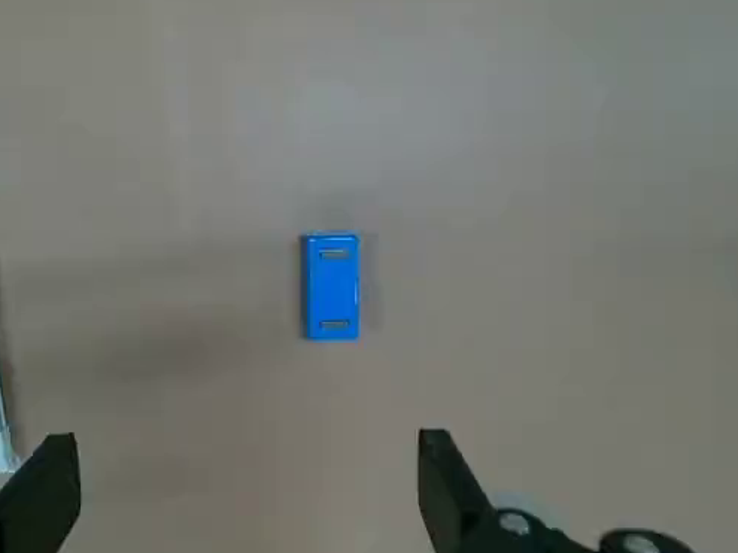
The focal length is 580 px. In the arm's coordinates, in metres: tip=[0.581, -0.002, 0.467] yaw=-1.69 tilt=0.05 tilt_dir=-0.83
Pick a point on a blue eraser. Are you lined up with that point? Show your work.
Blue eraser: pixel (331, 255)
Spot straight below the gripper: (263, 251)
Error right in the picture ~ 0.069 m
Error up in the picture ~ -0.002 m
Picture right, in the arm's axes = (cos(yaw), sin(yaw)) = (cos(-1.69), sin(-1.69)) = (-0.119, -0.993)
Picture up, in the arm's axes = (-sin(yaw), cos(yaw)) = (0.993, -0.119)
Move = error right * picture right + error up * picture up = 0.069 * (-0.119, -0.993) + (-0.002) * (0.993, -0.119) = (-0.010, -0.068) m
New position = tip + move = (0.581, -0.002) + (-0.010, -0.068) = (0.571, -0.070) m
Length of the move = sqrt((-0.010)**2 + (-0.068)**2) = 0.069 m
Lined up (within 0.02 m)? 0.069 >= 0.02, so no
